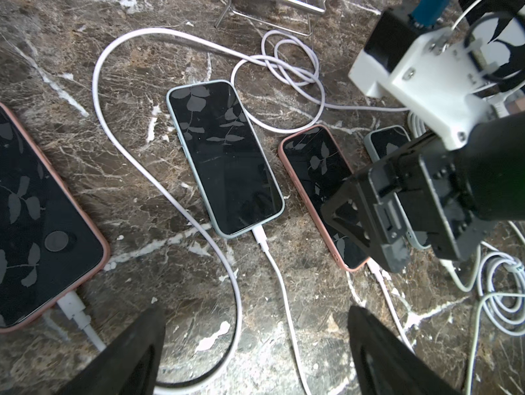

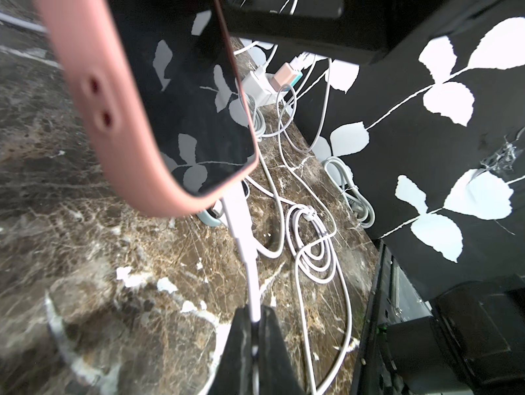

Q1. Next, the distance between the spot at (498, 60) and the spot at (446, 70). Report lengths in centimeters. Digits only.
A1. 7.2

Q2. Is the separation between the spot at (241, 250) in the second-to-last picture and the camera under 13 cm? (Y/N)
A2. N

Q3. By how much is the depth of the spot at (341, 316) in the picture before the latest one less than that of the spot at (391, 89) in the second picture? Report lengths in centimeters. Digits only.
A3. 25.5

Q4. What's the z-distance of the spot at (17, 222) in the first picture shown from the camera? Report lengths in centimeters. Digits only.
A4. 14.8

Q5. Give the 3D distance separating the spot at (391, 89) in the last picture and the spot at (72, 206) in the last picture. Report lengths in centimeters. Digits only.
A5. 57.0

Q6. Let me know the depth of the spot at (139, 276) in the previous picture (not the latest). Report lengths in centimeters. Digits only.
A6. 17.3

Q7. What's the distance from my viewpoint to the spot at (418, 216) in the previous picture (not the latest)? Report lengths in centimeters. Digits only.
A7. 14.0

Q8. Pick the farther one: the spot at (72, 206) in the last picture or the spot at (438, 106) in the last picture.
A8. spot at (438, 106) in the last picture

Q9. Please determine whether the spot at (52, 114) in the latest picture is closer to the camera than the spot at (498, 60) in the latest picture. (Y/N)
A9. Y

